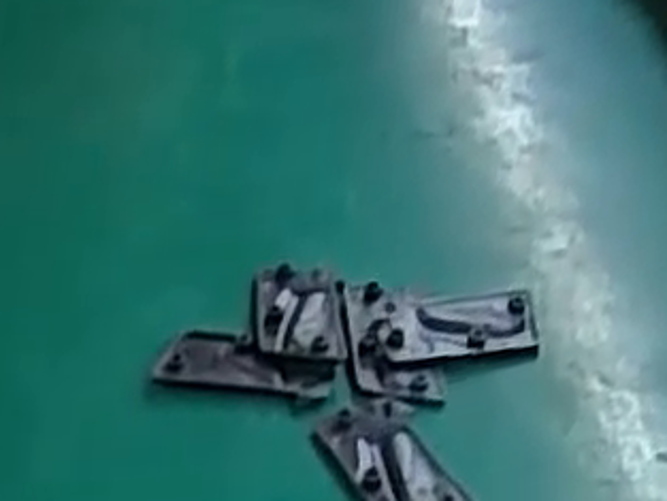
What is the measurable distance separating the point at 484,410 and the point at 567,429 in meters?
0.016

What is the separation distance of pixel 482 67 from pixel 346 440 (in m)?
0.139

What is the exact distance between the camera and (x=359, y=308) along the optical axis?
0.310 m

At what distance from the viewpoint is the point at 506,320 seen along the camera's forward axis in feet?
1.015

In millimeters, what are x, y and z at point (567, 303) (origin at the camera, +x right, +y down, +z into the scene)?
(48, 11, 319)

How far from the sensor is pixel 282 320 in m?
0.307

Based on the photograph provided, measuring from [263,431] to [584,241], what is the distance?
0.090 meters

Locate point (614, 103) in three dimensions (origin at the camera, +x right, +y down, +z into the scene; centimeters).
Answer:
(6.6, -3.5, 37.5)

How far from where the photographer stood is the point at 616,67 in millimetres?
387

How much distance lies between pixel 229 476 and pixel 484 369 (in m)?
0.056

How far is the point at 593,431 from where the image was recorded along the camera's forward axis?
28.8 centimetres

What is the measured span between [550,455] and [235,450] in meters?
0.057

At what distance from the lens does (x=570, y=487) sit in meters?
0.277

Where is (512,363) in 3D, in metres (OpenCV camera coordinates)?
(0.035, 0.022, 0.302)

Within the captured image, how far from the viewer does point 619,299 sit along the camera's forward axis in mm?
321

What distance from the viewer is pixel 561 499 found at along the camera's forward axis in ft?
0.898

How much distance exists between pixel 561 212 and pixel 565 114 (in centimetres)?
4.0

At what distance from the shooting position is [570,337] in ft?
1.016
